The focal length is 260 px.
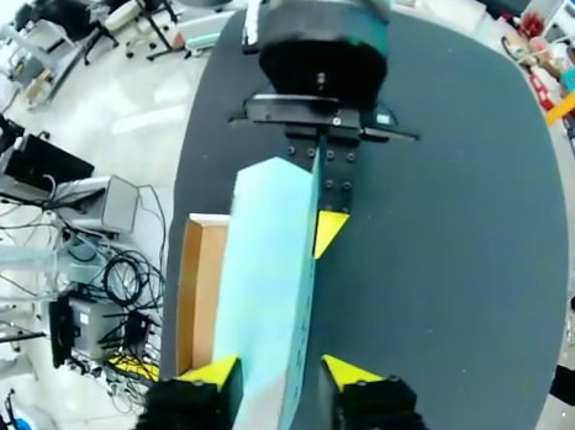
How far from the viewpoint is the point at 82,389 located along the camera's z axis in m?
0.97

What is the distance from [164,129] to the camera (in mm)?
1273

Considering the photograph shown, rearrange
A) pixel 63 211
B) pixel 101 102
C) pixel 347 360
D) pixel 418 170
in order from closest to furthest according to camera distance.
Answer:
pixel 347 360, pixel 418 170, pixel 63 211, pixel 101 102

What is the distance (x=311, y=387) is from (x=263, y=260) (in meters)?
0.23

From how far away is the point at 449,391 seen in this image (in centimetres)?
24.1

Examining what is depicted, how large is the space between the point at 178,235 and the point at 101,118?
1.74 m

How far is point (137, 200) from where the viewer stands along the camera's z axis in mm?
1069

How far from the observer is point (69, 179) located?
3.494ft

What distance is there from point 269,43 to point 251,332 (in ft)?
0.48

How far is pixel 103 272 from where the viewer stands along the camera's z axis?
954 mm

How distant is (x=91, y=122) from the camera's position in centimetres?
140.7

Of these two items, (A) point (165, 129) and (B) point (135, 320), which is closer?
(B) point (135, 320)

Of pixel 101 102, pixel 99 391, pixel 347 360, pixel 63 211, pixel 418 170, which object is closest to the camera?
pixel 347 360

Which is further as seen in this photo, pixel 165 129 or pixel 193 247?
pixel 165 129

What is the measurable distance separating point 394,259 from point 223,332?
0.23m

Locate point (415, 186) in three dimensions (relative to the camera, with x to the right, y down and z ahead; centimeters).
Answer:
(16.7, -4.3, 31.2)

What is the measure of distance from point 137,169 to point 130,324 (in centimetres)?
81.0

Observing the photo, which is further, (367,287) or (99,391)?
(99,391)

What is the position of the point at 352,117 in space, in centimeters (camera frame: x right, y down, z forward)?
(4.3, -6.6, 16.0)

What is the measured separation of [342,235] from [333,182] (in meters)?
0.14

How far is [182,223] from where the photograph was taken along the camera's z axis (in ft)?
1.07

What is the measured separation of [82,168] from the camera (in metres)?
1.17

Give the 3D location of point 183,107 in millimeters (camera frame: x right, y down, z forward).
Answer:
(-574, -632, 1299)
